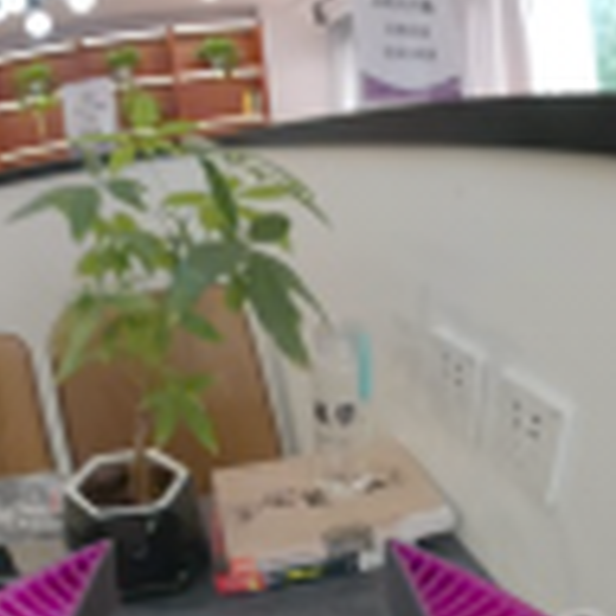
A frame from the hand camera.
Point to a black pot, then give the depth in metres. It may not be in the frame, in which case answer "NOT_FOUND".
=> [137, 503], 0.509 metres
Please tell me the depth of the flat box at pixel [311, 503] as seen from the camera. (Unit: metres) Tell me briefly. It may not be in the frame, in which case answer "NOT_FOUND".
=> The range from the camera to the flat box at pixel [311, 503] is 0.577 metres.
